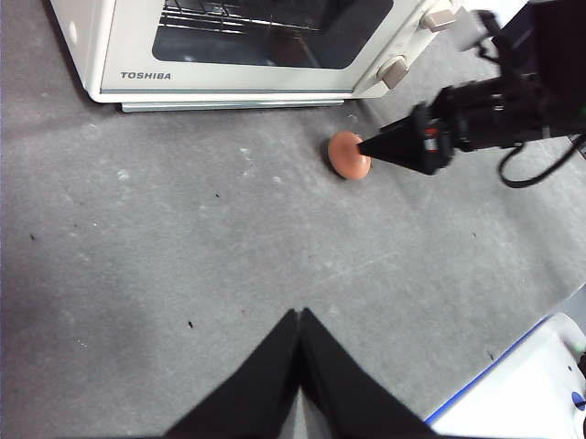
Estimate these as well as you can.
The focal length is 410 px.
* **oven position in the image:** <137, 78>
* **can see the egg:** yes
